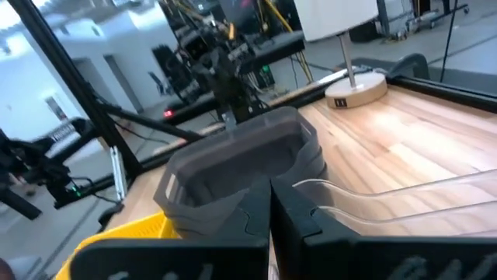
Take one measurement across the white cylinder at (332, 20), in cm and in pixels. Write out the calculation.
True size ≈ 14.0 cm
Edges: (300, 20), (369, 20)
Size in the image = 369 − 300 = 69 px
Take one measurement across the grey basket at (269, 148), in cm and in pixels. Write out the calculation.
True size ≈ 19.0 cm
Edges: (162, 208), (316, 133)
Size in the image = √((316 − 162)² + (208 − 133)²) = 171 px
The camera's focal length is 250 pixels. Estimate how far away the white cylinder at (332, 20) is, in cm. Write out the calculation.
Distance from the camera = focal length × true size / size in the image = 250 × 14.0 / 69 = 50.7 cm
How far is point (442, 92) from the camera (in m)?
0.462
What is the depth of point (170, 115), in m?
1.014
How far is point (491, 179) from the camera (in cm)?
28.0
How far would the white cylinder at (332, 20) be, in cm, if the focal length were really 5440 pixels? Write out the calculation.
Distance from the camera = focal length × true size / size in the image = 5440 × 14.0 / 69 = 1103.8 cm
